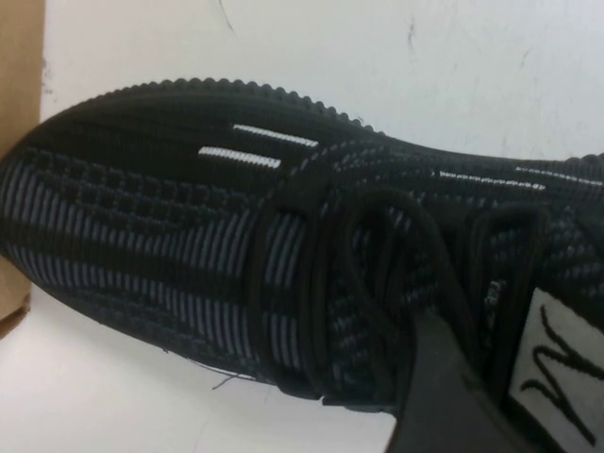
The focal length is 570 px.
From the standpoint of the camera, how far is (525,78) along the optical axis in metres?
0.205

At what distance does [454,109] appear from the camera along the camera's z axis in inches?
8.22

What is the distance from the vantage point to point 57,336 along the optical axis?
0.248m

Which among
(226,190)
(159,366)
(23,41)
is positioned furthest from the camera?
(159,366)

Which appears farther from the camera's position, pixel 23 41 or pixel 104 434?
pixel 104 434

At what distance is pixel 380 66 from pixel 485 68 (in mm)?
37

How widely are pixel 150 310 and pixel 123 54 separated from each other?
3.99 inches

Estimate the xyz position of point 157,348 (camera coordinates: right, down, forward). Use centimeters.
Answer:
(-6.0, 4.9, 24.5)

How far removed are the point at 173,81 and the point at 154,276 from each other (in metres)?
0.079

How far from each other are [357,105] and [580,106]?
7.9 cm

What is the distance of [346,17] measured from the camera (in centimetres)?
20.6

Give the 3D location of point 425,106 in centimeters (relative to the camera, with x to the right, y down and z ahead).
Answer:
(4.6, -4.7, 20.9)

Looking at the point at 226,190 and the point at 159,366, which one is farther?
the point at 159,366

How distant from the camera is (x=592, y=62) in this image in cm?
20.1

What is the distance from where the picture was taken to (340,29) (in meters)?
0.207

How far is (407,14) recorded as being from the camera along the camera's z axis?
0.204 meters

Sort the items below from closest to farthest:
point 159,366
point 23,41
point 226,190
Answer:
point 226,190
point 23,41
point 159,366

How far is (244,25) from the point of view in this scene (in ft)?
0.689

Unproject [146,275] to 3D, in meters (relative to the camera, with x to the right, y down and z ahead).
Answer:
(-0.046, 0.013, 0.175)

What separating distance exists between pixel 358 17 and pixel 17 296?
0.172 metres

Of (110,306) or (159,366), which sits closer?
(110,306)

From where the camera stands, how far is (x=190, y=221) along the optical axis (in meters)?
0.167

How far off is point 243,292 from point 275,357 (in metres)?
0.021
